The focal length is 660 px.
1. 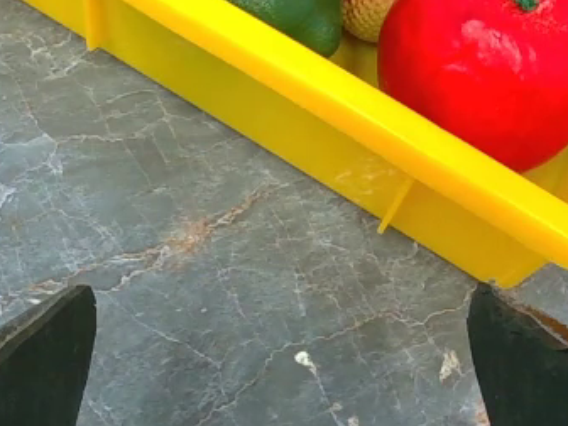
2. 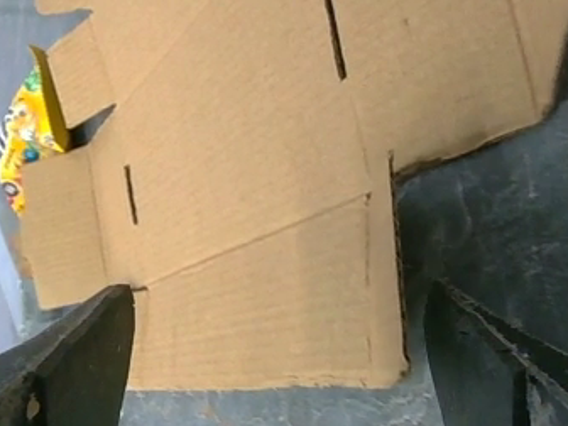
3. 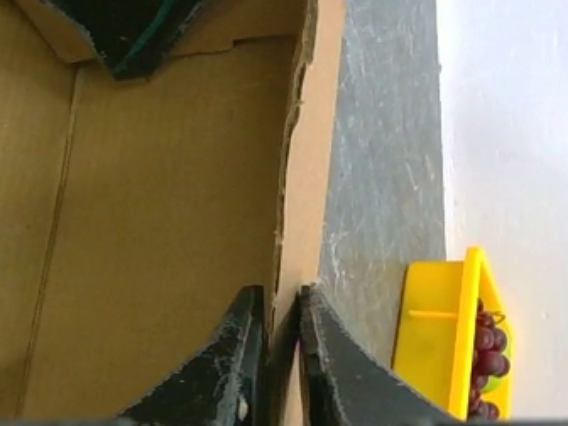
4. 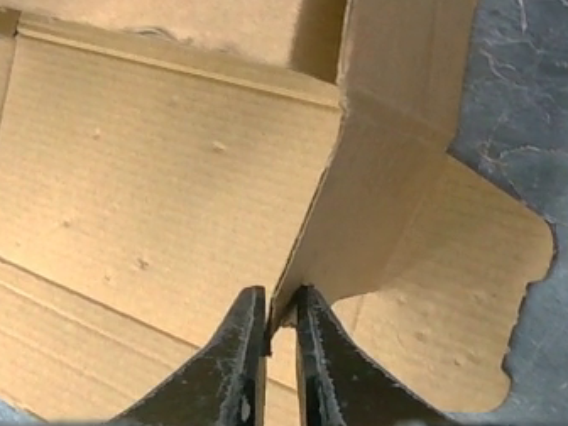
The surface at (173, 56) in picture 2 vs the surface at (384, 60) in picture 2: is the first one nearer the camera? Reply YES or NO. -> NO.
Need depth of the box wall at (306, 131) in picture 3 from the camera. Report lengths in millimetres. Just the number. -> 148
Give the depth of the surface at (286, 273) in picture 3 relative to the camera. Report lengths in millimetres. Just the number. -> 135
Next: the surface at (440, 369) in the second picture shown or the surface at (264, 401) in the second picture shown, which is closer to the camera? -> surface at (440, 369) in the second picture shown
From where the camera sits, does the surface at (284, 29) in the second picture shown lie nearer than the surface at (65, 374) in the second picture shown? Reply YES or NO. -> NO.
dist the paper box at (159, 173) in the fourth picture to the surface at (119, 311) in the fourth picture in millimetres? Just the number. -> 53
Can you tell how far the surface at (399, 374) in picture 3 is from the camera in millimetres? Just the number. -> 514
